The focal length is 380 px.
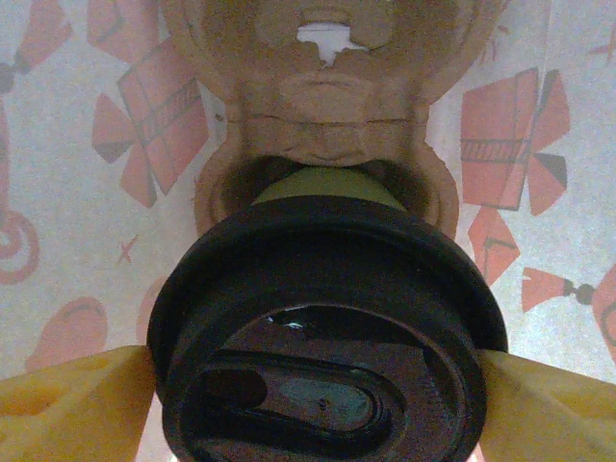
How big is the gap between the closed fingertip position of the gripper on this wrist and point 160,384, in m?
0.039

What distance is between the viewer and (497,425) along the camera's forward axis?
0.266 feet

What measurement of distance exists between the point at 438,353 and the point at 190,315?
53 millimetres

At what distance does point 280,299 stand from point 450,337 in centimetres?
3.3

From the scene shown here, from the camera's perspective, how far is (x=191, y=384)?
7.9 centimetres

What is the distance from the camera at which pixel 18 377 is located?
0.074m

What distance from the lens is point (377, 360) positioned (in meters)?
0.076

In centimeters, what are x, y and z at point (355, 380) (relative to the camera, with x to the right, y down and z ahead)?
(1.0, 3.1, 7.8)

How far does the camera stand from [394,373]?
0.077 meters

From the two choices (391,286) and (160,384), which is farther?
(160,384)

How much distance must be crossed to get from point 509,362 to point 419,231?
3.5 cm

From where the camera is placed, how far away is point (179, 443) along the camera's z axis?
0.281 ft

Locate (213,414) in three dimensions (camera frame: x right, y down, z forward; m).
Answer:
(-0.022, 0.044, 0.089)

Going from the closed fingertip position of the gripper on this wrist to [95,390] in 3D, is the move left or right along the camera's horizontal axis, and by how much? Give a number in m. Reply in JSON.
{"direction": "left", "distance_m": 0.041}

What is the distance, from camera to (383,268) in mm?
76

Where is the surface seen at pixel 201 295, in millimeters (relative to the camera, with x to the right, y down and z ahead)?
(-23, 14, 84)

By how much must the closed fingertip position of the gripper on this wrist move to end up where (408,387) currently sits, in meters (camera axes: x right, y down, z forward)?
(0.020, -0.001, -0.015)

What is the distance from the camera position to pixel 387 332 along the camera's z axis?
0.074 metres

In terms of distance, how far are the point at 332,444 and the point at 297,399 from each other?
0.016 meters

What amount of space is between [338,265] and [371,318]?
0.012m

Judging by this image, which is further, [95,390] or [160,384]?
[160,384]

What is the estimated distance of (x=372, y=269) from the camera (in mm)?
75

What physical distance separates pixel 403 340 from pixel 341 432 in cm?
3.3

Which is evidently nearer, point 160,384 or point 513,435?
point 513,435
